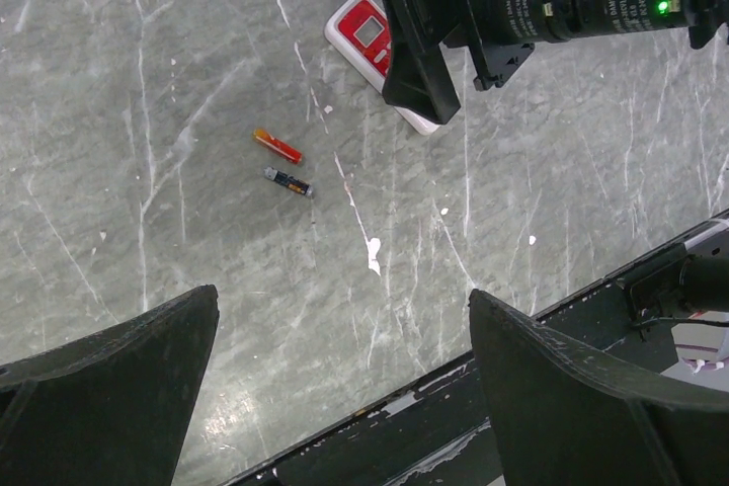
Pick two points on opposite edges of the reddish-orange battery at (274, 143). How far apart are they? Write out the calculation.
Actual size ≈ 4.4 cm
Edges: (253, 131), (301, 160)
Size in the image = √((301 - 253)² + (160 - 131)²) = 56 px
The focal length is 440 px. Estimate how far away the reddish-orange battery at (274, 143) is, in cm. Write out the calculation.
Distance from the camera = focal length × actual size / size in the image = 440 × 4.4 / 56 = 34.6 cm
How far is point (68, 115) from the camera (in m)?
0.314
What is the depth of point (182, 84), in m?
0.342
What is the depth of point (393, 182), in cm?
39.9
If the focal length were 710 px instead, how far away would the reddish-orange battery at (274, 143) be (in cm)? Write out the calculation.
Distance from the camera = focal length × actual size / size in the image = 710 × 4.4 / 56 = 55.8 cm
